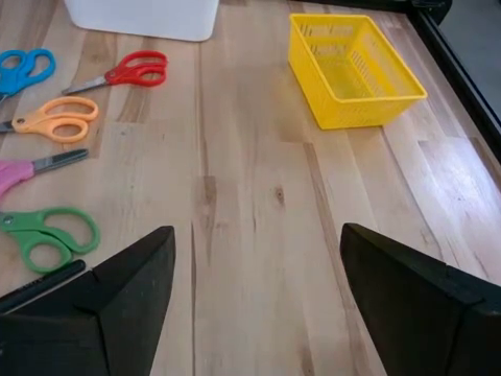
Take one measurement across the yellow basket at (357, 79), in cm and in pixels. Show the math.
Physical size ≈ 11.9 cm
Edge pixels: (301, 86), (390, 45)
Size in the image = √((390 − 301)² + (86 − 45)²) = 98 px
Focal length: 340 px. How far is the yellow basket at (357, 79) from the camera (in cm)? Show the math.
Depth = focal length × physical size ÷ size in the image = 340 × 11.9 ÷ 98 = 41.3 cm
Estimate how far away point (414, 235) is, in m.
0.325
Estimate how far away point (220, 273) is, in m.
0.277
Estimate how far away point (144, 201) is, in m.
0.303
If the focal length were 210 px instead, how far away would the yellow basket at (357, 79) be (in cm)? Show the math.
Depth = focal length × physical size ÷ size in the image = 210 × 11.9 ÷ 98 = 25.5 cm
